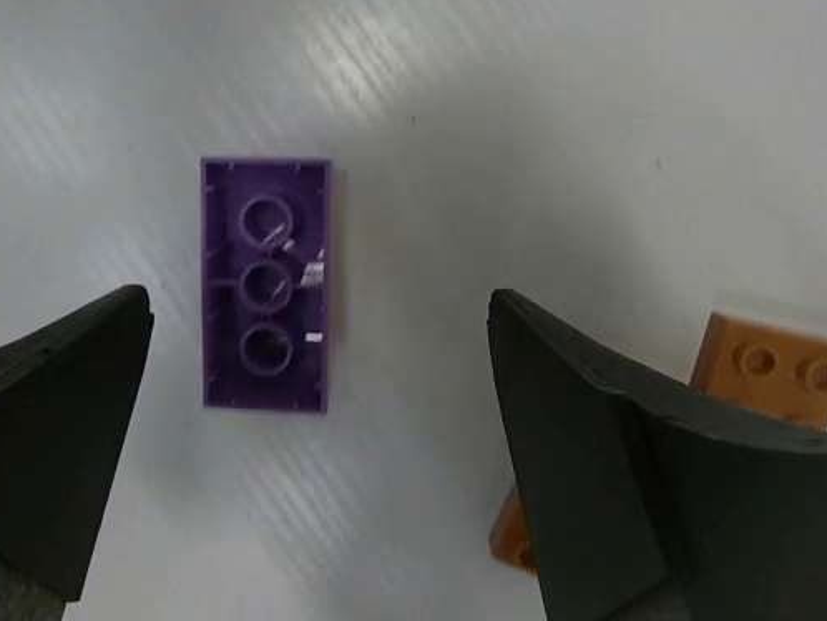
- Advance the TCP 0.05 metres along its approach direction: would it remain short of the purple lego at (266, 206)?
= No.
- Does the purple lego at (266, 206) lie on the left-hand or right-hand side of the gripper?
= left
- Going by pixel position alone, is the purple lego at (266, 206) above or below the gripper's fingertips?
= Above.
